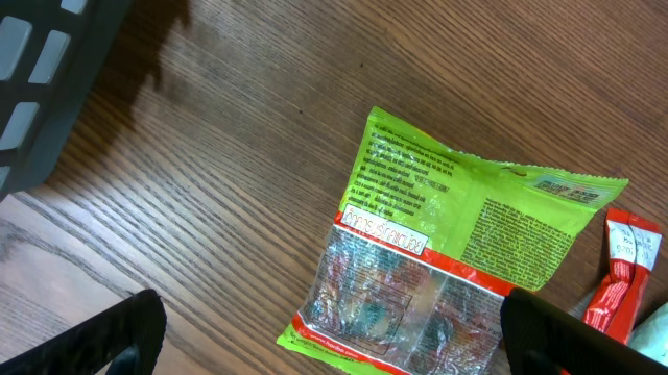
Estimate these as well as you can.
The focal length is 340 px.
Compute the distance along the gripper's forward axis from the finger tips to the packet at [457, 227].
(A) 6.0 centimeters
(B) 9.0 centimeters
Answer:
(B)
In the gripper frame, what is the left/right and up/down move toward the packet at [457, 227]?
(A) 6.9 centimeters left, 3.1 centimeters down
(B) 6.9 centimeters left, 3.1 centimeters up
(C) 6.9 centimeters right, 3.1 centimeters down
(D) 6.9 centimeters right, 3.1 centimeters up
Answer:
(C)
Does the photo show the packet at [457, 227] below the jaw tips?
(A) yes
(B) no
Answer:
(B)
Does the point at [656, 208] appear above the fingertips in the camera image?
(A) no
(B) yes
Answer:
(B)
